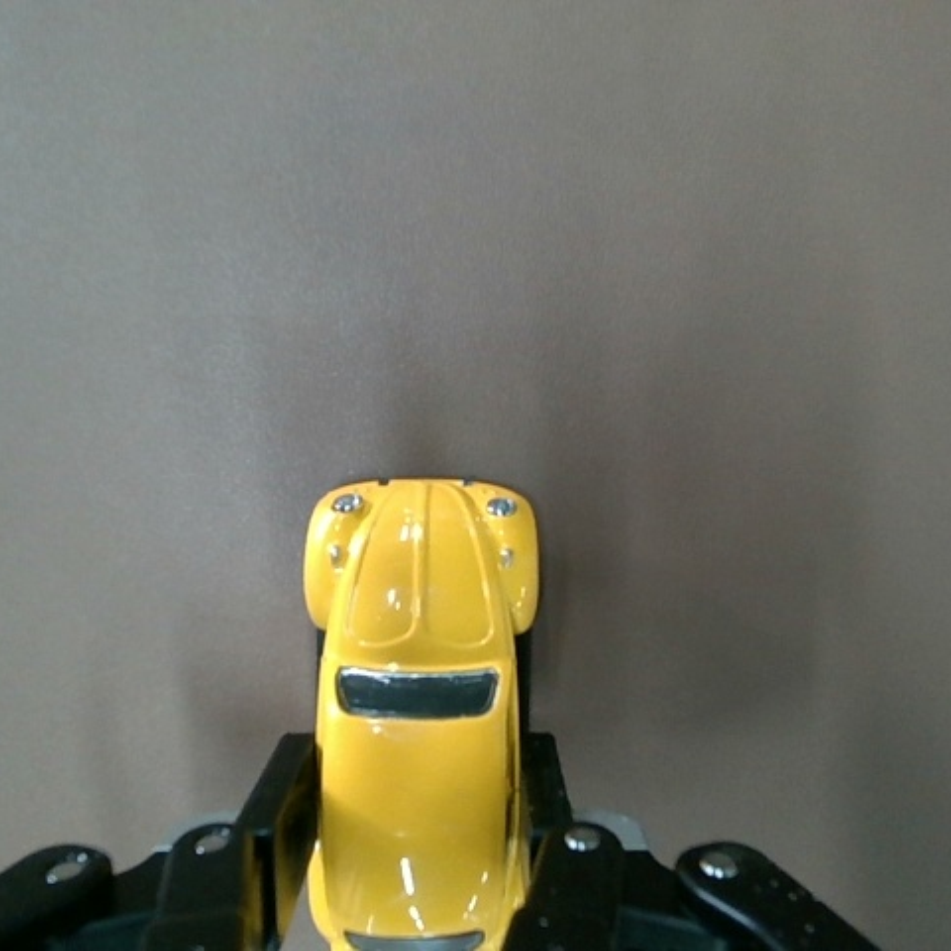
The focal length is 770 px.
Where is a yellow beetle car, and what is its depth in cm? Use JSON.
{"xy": [421, 565], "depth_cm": 14.3}
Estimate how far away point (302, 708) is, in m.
0.171
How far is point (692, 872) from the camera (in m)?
0.107
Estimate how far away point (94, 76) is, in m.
0.164
